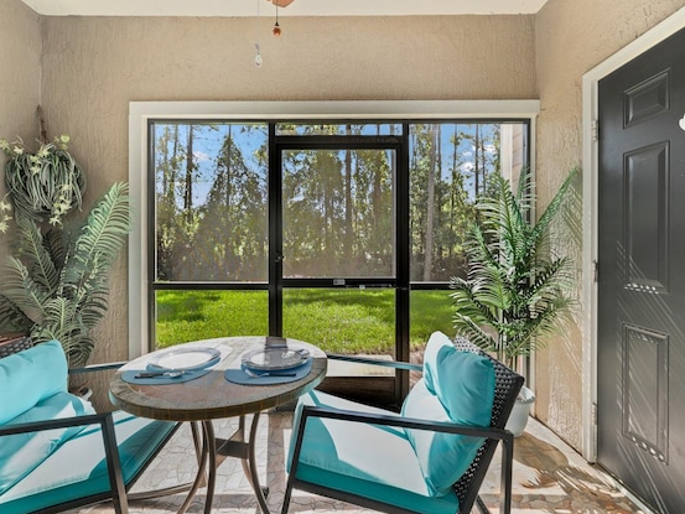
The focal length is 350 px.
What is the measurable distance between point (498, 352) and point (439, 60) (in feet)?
6.88

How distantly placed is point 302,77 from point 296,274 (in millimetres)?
1440

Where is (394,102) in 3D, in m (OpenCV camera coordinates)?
(0.37, -1.12, 2.54)

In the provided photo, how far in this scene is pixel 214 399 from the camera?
1.20 meters

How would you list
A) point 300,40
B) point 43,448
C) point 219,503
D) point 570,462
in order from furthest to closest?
1. point 300,40
2. point 570,462
3. point 219,503
4. point 43,448

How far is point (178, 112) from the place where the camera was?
8.33 feet

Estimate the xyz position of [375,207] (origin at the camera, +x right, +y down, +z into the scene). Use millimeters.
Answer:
(249, -371, 2637)

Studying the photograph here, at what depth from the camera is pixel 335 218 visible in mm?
2635

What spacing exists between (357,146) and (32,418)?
229 cm

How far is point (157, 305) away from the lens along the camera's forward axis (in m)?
2.66

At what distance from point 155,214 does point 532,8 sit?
309cm

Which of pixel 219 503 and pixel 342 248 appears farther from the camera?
pixel 342 248

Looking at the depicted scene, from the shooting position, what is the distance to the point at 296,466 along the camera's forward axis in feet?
4.10

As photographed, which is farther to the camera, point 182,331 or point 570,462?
point 182,331

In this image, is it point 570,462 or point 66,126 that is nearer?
point 570,462

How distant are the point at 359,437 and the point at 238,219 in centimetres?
177

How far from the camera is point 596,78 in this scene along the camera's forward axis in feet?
6.60

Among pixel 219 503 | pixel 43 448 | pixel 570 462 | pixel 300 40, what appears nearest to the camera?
pixel 43 448

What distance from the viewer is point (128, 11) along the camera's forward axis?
2.51 m

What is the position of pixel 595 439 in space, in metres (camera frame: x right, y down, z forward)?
(1.44, 1.04, 2.03)

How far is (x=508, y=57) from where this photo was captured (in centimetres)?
257

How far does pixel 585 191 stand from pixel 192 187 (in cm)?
260

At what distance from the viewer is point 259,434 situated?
7.54 ft
